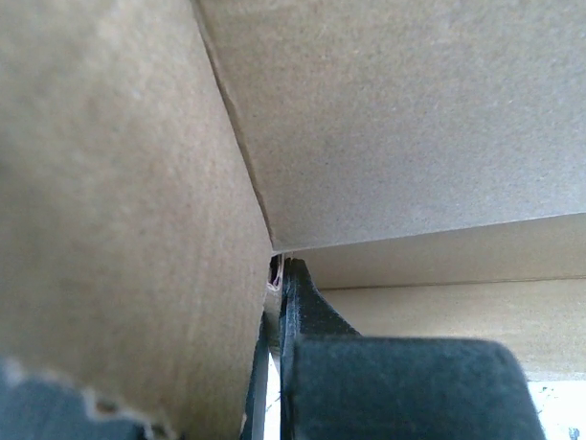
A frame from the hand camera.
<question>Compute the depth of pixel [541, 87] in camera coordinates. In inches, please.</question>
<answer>Measured from the camera, pixel [541, 87] is 2.6in away.</answer>
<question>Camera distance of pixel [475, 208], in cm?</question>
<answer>Relative to the camera, pixel [475, 208] sits at a depth of 8.8cm.</answer>
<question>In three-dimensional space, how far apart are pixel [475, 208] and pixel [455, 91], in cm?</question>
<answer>In the real scene, pixel [475, 208] and pixel [455, 91] are separated by 3.4cm, point to point.</answer>
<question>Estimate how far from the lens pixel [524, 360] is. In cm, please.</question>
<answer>The z-distance from the camera to pixel [524, 360] is 16.1cm.</answer>
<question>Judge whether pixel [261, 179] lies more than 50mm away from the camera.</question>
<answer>yes</answer>
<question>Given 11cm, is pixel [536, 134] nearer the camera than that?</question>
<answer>yes</answer>
